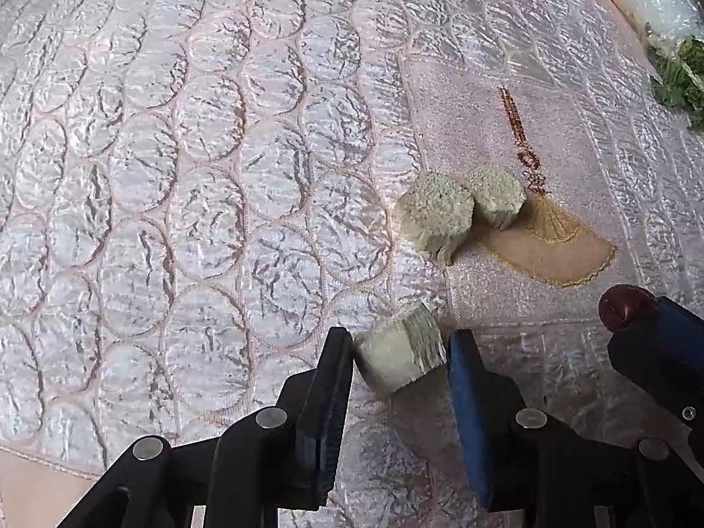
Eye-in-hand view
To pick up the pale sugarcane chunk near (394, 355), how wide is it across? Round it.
approx. 0.02 m
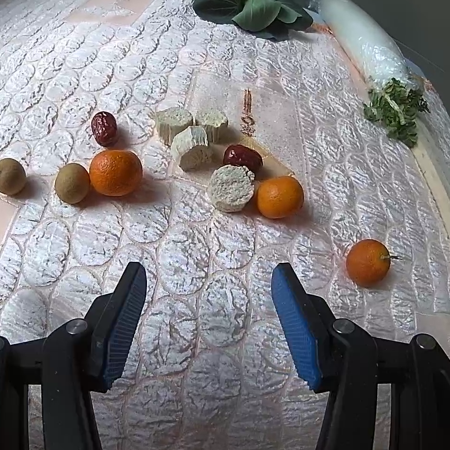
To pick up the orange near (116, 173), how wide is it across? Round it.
approx. 0.03 m
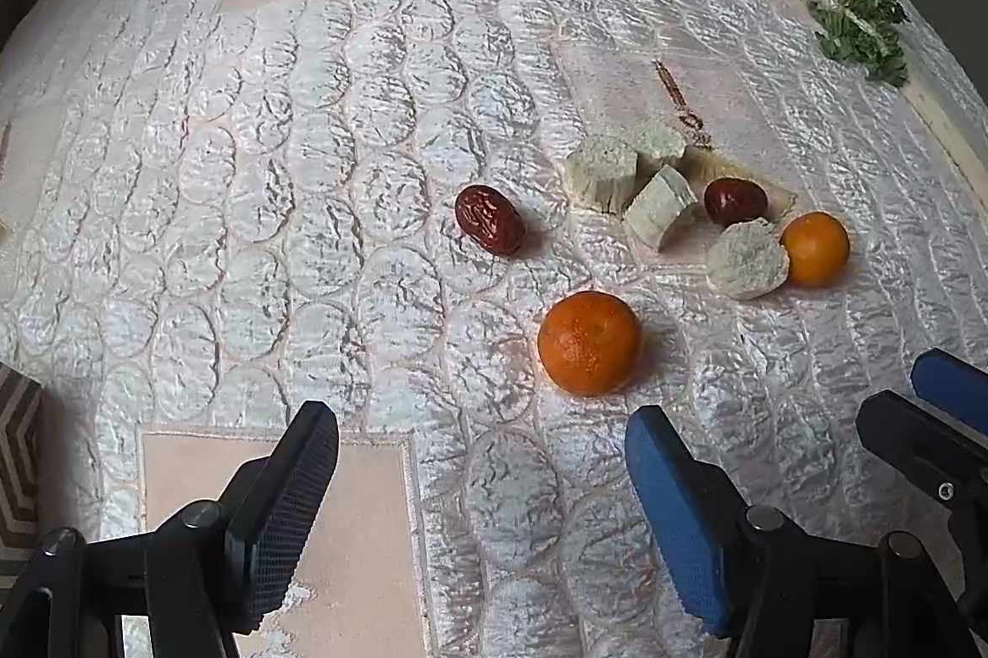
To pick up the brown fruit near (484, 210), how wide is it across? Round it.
approx. 0.02 m
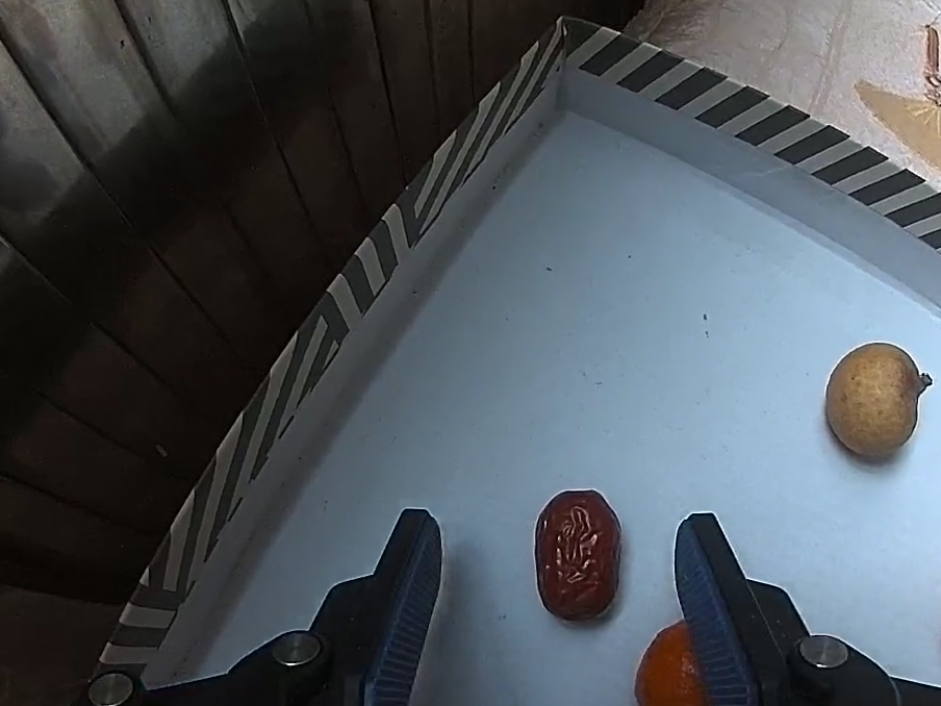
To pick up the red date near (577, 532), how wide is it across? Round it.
approx. 0.02 m
